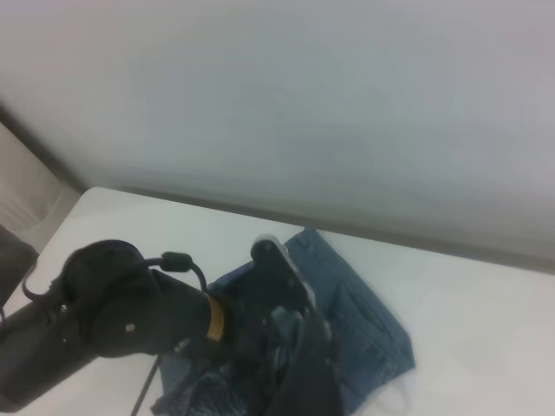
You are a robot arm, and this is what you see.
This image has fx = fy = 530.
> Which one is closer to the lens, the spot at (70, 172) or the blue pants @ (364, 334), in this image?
blue pants @ (364, 334)
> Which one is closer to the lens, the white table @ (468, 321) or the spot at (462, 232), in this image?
white table @ (468, 321)
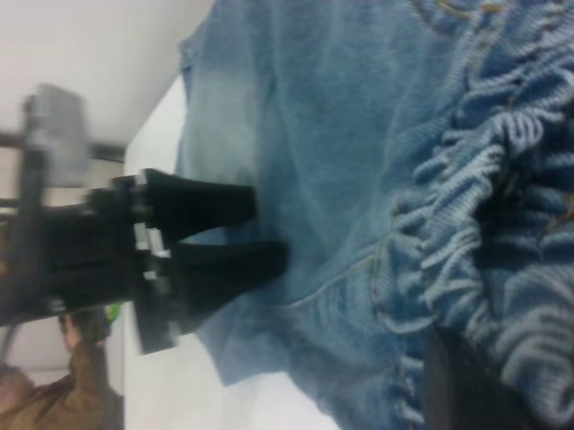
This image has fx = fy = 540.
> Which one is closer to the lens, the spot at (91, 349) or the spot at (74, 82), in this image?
spot at (74, 82)
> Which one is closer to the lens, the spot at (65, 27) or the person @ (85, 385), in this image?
spot at (65, 27)
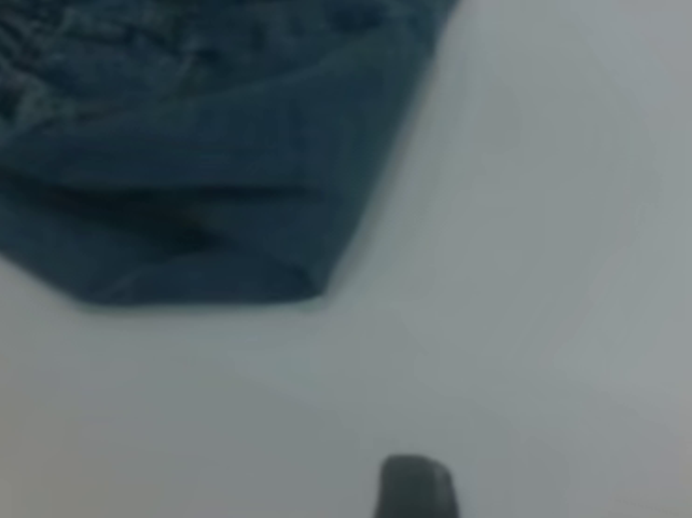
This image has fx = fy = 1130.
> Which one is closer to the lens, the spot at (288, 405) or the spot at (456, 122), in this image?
spot at (288, 405)
